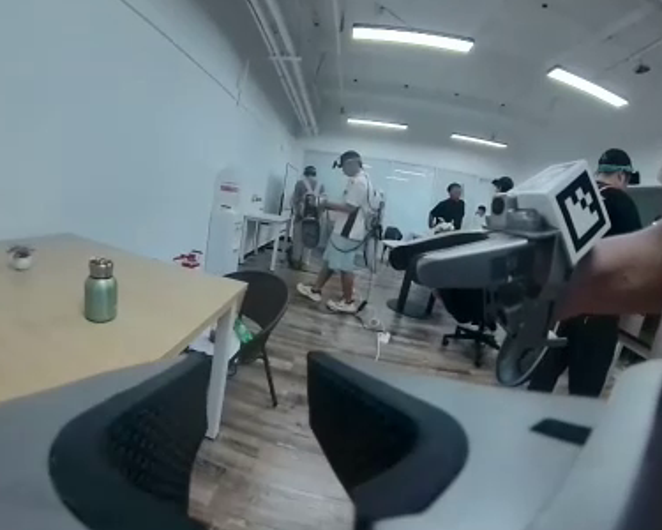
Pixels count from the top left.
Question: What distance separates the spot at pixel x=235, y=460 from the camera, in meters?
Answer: Around 1.039 m.

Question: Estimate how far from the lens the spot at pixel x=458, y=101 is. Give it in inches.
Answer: The depth is 213.3 in.

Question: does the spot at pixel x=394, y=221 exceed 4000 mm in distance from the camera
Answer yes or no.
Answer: yes

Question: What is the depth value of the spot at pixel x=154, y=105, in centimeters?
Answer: Around 141.4 cm.

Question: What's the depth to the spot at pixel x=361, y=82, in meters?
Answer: That's 5.335 m.

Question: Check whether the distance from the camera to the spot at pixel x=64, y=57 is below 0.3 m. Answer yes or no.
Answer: no

